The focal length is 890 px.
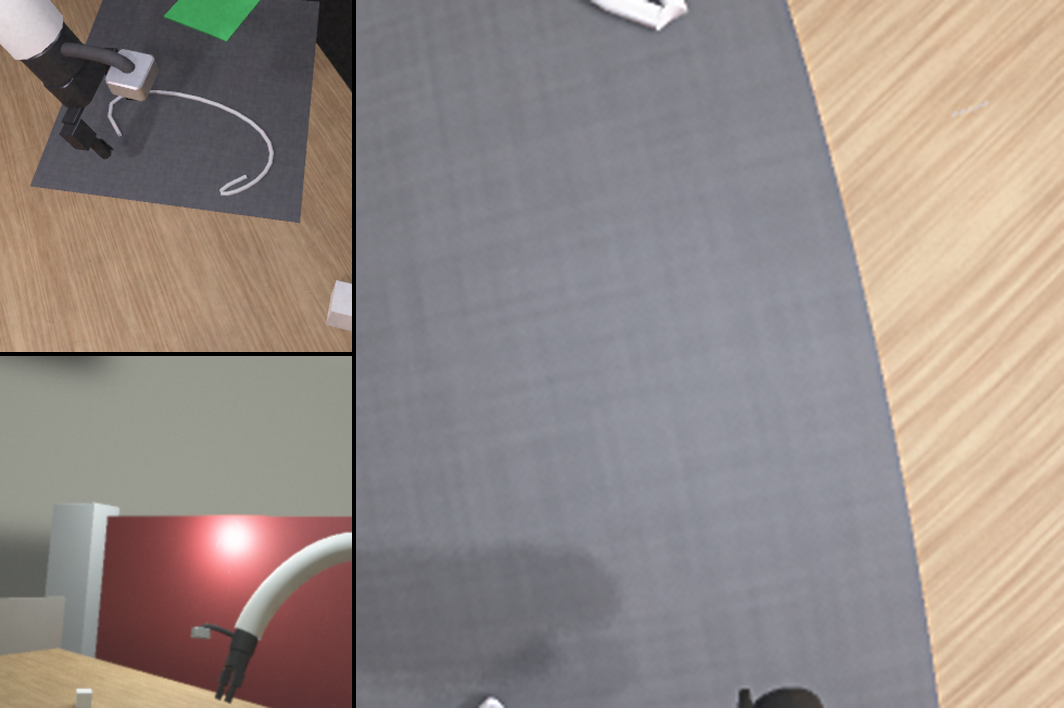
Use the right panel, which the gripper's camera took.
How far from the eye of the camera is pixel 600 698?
183 mm

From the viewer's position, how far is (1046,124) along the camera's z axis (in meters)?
0.181

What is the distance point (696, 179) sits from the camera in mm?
187

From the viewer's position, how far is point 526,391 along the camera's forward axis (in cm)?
18.8

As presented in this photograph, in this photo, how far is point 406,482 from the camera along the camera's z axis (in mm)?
190

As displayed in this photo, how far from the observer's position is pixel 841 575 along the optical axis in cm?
18.0

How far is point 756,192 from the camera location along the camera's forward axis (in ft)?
0.610

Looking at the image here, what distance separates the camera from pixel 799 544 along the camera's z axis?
0.181m
